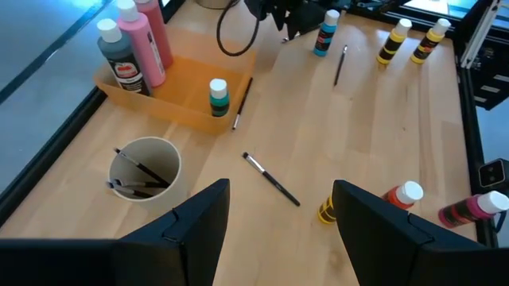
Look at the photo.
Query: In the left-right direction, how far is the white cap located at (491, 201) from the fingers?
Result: 30.9 cm right.
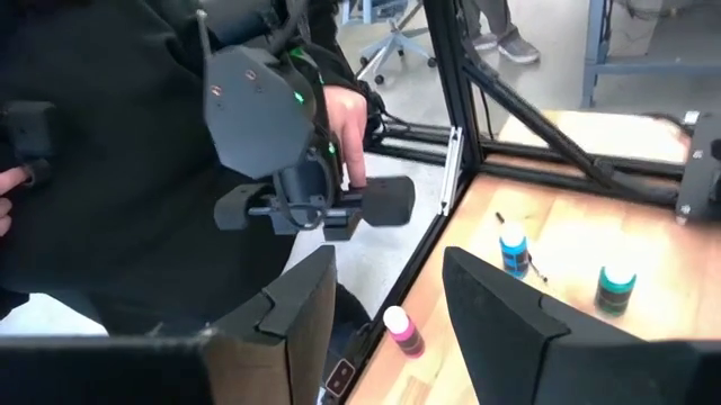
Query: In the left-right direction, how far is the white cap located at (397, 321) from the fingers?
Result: 3.6 cm right.
